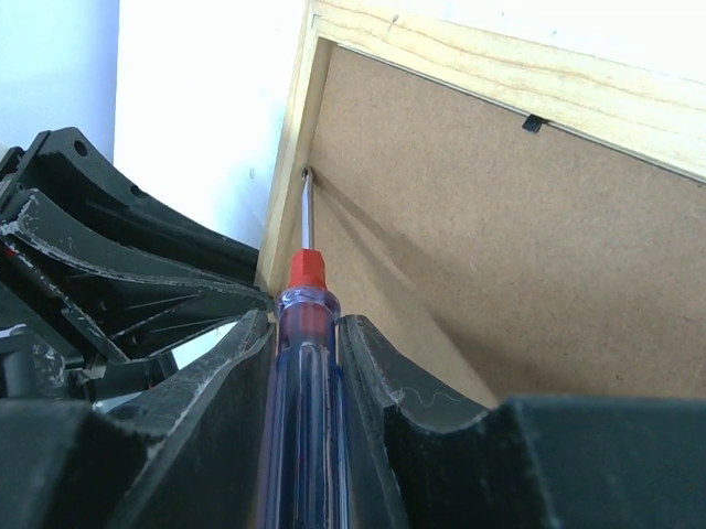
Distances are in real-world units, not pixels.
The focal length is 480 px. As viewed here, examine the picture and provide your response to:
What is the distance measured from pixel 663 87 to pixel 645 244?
0.03 metres

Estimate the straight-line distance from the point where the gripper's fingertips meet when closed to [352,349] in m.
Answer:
0.04

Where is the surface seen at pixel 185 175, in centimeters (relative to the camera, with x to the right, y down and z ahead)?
(-13.3, -7.1, 37.0)

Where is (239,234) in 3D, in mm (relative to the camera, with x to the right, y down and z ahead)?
(-72, -19, 300)

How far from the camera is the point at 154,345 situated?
23.6 cm

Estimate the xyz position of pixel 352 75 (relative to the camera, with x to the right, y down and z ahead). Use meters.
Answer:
(-0.001, -0.076, 0.191)

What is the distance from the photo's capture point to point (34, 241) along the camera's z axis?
0.17 m

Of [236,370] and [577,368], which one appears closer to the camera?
[236,370]

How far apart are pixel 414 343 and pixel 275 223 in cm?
9.8

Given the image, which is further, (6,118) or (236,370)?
(6,118)

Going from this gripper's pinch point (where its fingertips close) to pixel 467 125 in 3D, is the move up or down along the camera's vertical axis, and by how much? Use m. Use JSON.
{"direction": "up", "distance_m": 0.060}

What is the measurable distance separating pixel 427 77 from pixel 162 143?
32.5cm

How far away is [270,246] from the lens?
238mm

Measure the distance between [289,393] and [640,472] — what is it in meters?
0.09

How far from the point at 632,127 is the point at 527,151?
1.05 inches

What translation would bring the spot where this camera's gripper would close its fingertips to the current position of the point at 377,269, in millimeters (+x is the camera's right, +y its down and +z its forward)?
(24, -16, 38)

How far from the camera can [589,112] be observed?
0.381 ft

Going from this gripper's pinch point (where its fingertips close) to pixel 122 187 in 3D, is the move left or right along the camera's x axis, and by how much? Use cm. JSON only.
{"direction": "left", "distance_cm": 9.5}

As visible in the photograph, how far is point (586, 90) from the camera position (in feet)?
0.38

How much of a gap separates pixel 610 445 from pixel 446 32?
0.14m

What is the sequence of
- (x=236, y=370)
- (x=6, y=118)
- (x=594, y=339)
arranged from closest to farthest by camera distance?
(x=236, y=370) → (x=594, y=339) → (x=6, y=118)

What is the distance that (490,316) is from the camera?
0.477 feet

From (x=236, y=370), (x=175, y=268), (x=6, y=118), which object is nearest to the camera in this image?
(x=236, y=370)

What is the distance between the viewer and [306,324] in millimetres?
135

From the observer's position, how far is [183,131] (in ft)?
1.20

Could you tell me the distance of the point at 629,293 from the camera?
0.374ft
